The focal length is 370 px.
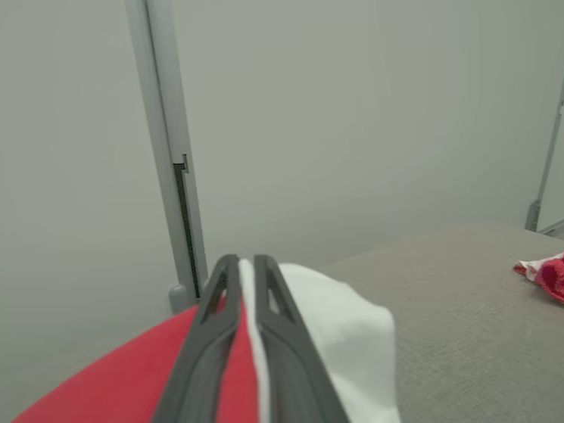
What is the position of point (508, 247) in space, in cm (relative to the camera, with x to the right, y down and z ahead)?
(33.3, 5.4, 56.5)

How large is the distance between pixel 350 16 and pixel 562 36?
0.68 m

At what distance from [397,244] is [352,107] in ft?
1.07

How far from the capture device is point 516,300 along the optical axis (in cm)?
42.4

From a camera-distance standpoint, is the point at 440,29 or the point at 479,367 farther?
the point at 440,29

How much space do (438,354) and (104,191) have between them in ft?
1.83

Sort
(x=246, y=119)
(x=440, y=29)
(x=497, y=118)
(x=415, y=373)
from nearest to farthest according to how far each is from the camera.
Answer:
1. (x=415, y=373)
2. (x=246, y=119)
3. (x=440, y=29)
4. (x=497, y=118)

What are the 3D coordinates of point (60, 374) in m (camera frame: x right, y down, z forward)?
(-0.224, 0.165, 0.343)

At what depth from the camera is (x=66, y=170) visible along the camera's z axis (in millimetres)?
586

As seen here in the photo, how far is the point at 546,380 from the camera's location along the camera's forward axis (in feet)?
1.02

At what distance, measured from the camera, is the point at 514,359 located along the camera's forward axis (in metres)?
0.34

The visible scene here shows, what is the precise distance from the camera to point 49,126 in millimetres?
558

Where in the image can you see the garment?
(110,413)

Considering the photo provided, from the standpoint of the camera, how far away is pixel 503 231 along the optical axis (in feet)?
2.08

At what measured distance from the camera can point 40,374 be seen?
349 millimetres

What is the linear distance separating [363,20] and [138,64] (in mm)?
436

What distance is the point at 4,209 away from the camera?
553 millimetres

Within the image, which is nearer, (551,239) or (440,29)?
(551,239)
